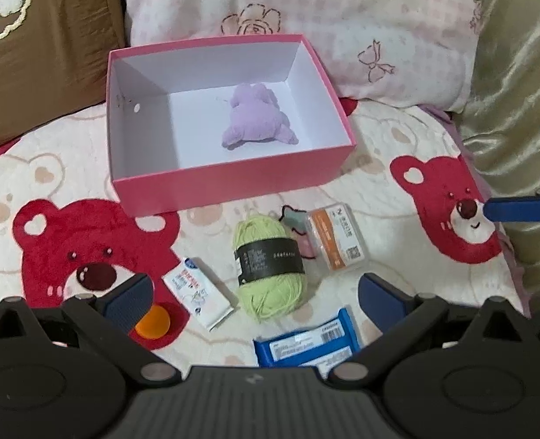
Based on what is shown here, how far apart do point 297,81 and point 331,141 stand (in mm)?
133

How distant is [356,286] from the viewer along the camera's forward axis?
0.418 m

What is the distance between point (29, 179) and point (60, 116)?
0.111 meters

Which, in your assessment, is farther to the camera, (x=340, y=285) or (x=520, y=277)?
(x=520, y=277)

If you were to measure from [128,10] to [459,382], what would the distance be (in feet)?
1.766

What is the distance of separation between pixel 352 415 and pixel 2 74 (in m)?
0.533

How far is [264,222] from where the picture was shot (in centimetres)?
36.7

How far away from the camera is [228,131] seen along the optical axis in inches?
17.40

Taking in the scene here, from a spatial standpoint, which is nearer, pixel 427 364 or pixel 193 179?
pixel 427 364

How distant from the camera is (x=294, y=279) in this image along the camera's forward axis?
1.137 ft

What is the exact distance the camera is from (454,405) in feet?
0.154

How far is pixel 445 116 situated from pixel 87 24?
0.631 m

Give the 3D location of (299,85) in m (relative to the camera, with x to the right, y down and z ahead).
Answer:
(0.048, -0.209, 0.484)

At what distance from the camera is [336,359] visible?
35.4 centimetres

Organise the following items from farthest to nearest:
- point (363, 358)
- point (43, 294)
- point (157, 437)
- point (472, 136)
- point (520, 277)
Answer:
point (472, 136)
point (520, 277)
point (43, 294)
point (363, 358)
point (157, 437)

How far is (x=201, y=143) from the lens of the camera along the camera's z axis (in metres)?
0.454

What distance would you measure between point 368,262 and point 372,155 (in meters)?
0.178

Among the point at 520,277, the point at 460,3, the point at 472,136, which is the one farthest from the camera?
the point at 472,136

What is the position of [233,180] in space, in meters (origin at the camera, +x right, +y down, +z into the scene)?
(-0.041, -0.045, 0.373)

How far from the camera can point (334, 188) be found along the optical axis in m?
0.470

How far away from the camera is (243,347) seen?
366 millimetres

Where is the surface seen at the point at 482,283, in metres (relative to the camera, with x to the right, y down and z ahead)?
(0.348, 0.109, 0.449)
